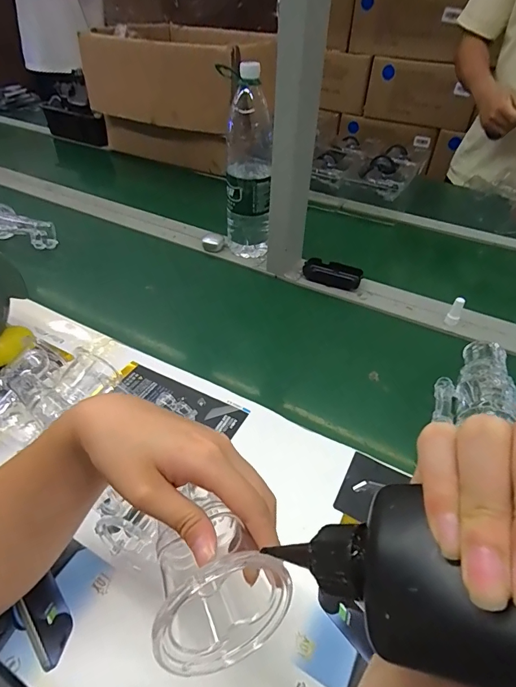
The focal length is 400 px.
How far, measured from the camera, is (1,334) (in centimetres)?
55.5

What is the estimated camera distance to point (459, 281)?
40.48 inches

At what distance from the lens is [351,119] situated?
1.661 m

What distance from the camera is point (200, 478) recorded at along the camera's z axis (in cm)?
21.7

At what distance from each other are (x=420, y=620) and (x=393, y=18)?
1.854 meters

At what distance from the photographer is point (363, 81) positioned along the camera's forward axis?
1557 mm

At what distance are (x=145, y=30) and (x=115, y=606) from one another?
4.724 feet

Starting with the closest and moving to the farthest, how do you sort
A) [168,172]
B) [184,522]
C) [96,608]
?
[184,522] < [96,608] < [168,172]

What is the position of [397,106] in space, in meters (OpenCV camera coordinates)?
(0.553, -0.944, 1.574)

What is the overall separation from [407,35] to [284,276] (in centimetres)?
129.7

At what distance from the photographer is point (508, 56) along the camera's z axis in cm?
100.4

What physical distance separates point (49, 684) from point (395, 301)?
0.675 m

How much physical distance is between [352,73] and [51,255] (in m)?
1.374

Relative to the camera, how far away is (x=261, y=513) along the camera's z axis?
217 millimetres

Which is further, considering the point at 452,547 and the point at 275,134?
the point at 275,134

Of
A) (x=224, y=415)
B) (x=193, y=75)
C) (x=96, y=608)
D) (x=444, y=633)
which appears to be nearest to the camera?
(x=444, y=633)

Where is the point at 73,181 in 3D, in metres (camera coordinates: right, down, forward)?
(-0.676, -0.594, 1.453)

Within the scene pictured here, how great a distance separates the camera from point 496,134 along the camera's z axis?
0.979m

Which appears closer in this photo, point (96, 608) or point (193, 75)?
point (96, 608)

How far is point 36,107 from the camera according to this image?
1.599m

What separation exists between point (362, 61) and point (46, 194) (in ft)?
4.209

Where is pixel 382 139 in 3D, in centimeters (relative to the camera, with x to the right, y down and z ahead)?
(51.7, -85.0, 164.4)

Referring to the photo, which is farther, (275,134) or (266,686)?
(275,134)
